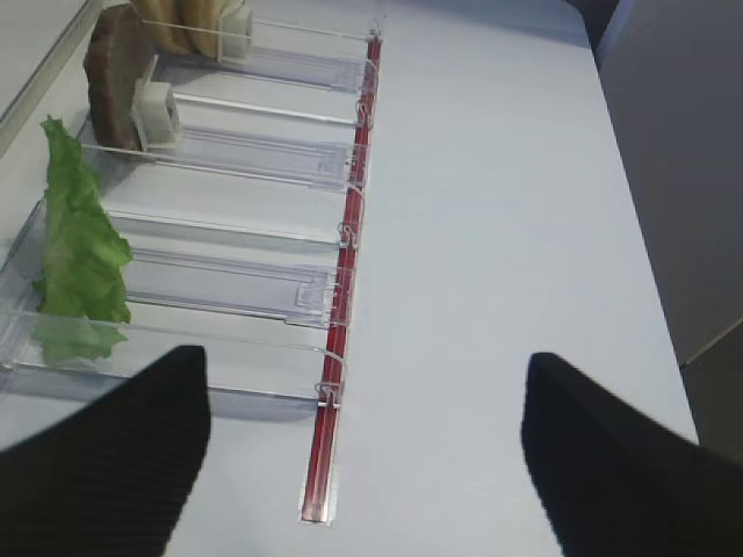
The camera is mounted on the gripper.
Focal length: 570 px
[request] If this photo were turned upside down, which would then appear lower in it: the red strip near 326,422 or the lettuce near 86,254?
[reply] the lettuce
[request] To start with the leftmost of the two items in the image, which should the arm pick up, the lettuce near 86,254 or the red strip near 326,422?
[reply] the lettuce
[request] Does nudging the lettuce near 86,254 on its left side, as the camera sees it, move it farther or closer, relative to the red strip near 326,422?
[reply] closer
